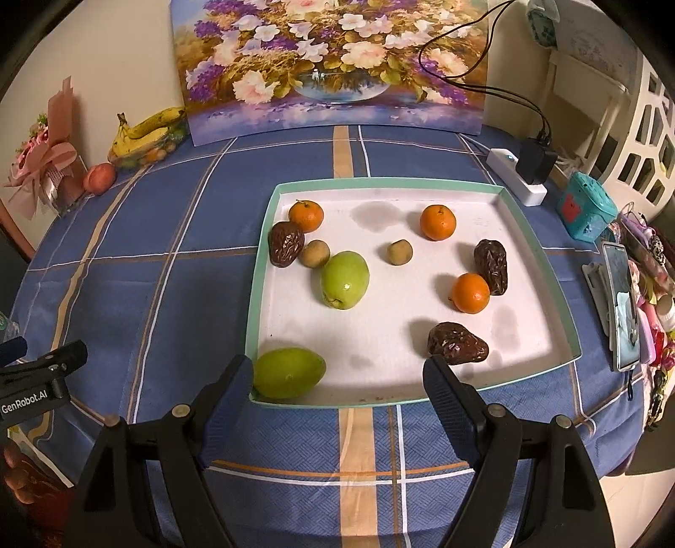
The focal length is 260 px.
Question: If you measured from the camera, how much farther would pixel (519, 188) be than pixel (312, 353)?
Answer: 11.5 centimeters

Question: What is the distance between the camera and pixel (178, 387)?
Answer: 18.7 centimeters

Question: camera to pixel (341, 195) distance pls
Answer: 28.6 centimeters

Question: Let me know the depth of pixel (543, 348).
Answer: 18.8 centimeters

